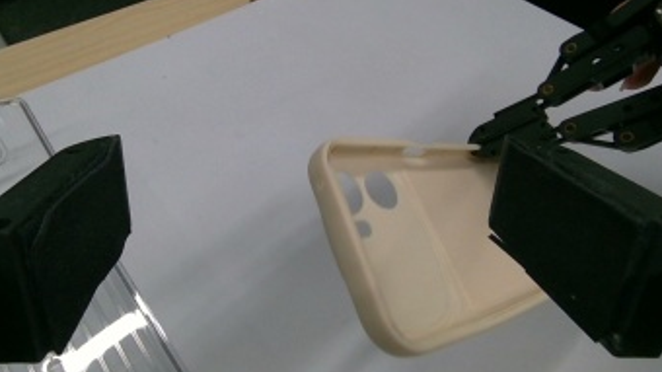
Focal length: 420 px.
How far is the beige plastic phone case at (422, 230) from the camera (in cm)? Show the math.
Actual span: about 8.4 cm
Edge pixels: (389, 140), (463, 338)
Apparent span = sqrt((463 - 389)^2 + (338 - 140)^2) = 211 px
Depth = focal length * actual span / apparent span = 420 * 8.4 / 211 = 16.7 cm
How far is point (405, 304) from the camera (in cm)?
15.9
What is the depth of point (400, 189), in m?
0.194
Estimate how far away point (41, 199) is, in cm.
6.7
